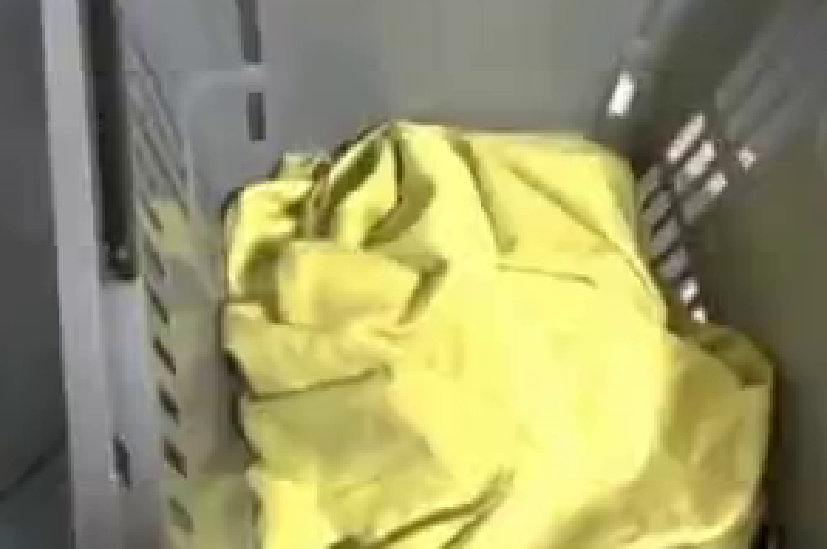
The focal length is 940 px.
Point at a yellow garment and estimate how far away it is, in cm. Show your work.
Pixel: (508, 434)
Edge pixels: (244, 395), (751, 346)
Size in pixels = √((751 - 244)² + (395 - 346)²) = 509 px
Physical size ≈ 23.2 cm
Depth = focal length · physical size / size in pixels = 940 · 23.2 / 509 = 42.8 cm
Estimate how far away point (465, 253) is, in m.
0.407
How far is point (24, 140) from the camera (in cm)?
48.8
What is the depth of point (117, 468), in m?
0.232
